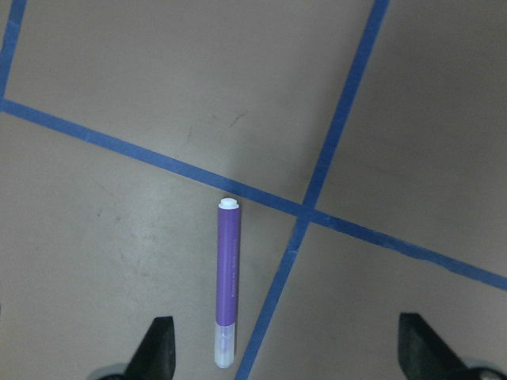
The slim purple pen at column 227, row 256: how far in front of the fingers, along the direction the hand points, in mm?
114

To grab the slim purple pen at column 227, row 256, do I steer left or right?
left

